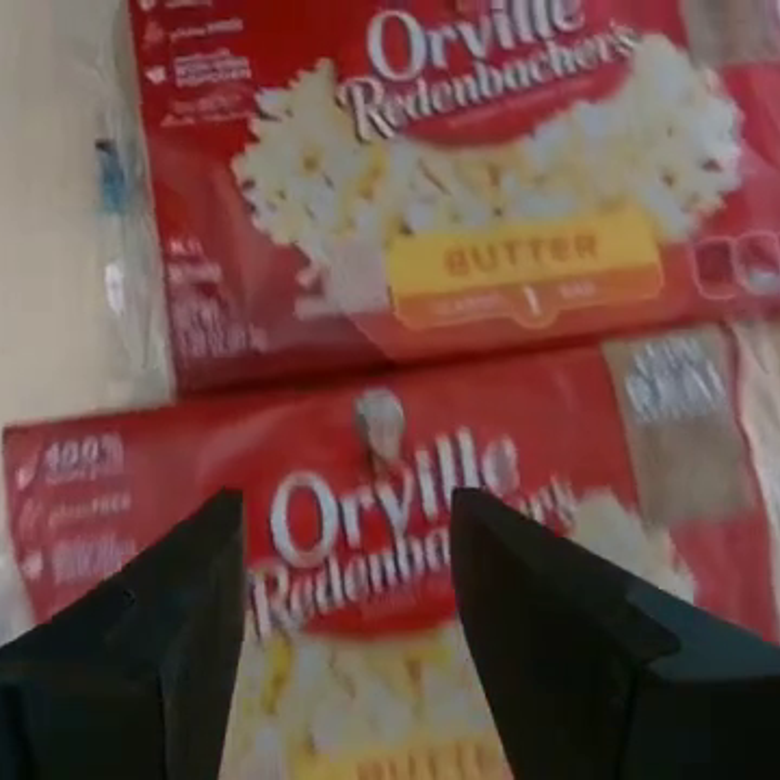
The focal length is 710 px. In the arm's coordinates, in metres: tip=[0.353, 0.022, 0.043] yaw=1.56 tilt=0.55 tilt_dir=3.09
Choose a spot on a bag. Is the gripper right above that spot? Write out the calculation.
Bag: at (404, 531)
Spot straight below the gripper: (329, 520)
Gap right in the image ~ 0.017 m
Gap up in the image ~ -0.002 m
Image right, in the arm's axes = (cos(yaw), sin(yaw)) = (cos(1.56), sin(1.56)) = (0.011, 1.000)
Image up, in the arm's axes = (-sin(yaw), cos(yaw)) = (-1.000, 0.011)
Move = gap right * image right + gap up * image up = 0.017 * (0.011, 1.000) + (-0.002) * (-1.000, 0.011) = (0.002, 0.017) m
Target = tip + move = (0.353, 0.022) + (0.002, 0.017) = (0.355, 0.039) m
Length of the move = sqrt(0.002**2 + 0.017**2) = 0.017 m
Lined up (within 0.02 m)? 0.017 < 0.02, so yes
